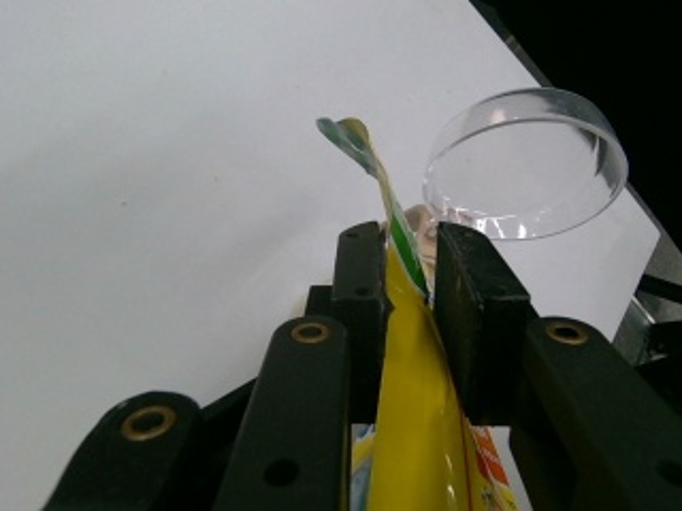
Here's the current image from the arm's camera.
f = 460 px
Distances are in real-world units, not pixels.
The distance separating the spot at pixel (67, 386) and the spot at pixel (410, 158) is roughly 26.2 centimetres.
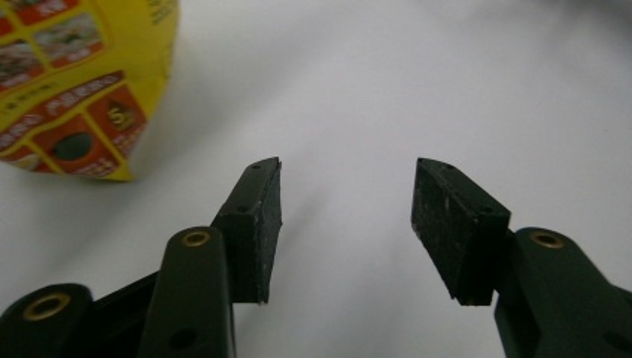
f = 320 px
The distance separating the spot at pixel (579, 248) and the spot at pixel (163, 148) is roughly 15.2 centimetres.
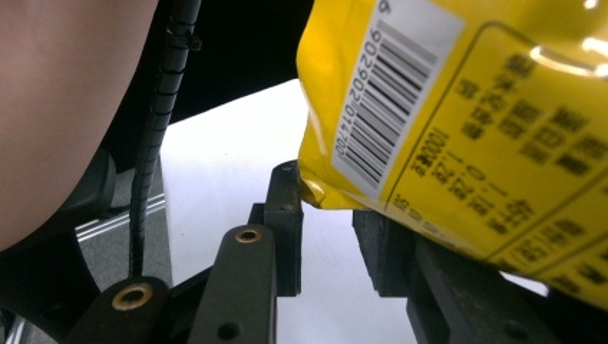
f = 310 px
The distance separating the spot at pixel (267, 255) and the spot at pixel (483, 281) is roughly 4.4 centimetres.
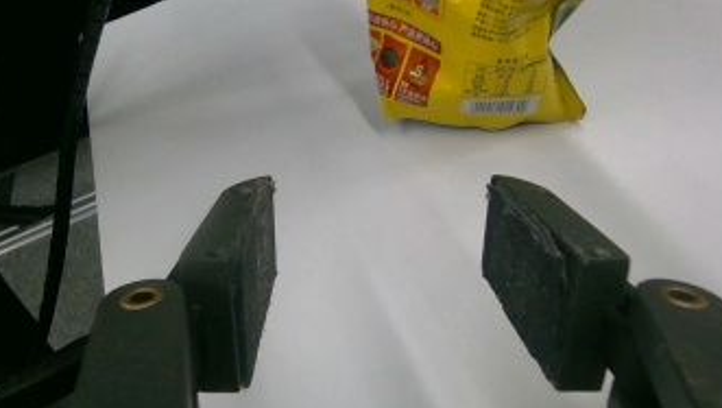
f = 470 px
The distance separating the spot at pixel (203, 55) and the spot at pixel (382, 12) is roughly 16.5 centimetres.
